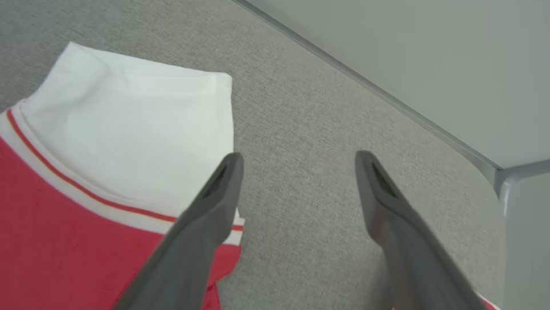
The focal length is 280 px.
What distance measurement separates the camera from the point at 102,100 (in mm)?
193

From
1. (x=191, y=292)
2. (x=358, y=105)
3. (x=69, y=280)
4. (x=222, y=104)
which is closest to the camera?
(x=191, y=292)

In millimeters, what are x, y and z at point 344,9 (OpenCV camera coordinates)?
(138, -290, 534)

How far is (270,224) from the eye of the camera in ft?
0.710

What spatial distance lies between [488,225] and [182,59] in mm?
381

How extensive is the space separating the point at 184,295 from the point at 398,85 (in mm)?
702

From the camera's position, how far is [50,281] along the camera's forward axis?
0.518 feet

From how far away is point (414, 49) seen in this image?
0.551 metres

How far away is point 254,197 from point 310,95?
0.116 m

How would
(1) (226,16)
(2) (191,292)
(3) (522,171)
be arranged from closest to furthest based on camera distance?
(2) (191,292) → (1) (226,16) → (3) (522,171)

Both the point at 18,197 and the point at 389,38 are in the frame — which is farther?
the point at 389,38

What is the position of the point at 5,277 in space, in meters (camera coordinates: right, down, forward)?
(-0.143, 0.065, 0.152)

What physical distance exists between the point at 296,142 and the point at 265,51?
0.315 feet

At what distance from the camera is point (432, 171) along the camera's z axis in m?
0.308

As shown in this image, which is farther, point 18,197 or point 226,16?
point 226,16

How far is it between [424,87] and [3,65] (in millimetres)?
701

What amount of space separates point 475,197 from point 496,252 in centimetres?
6.6

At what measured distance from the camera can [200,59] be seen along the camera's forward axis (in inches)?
9.15

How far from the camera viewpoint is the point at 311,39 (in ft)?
2.083

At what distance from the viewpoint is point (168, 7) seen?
0.780 ft

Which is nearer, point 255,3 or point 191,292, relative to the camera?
point 191,292

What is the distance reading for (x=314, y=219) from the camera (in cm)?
23.1

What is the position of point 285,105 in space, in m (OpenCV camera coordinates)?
(0.010, -0.045, 0.252)
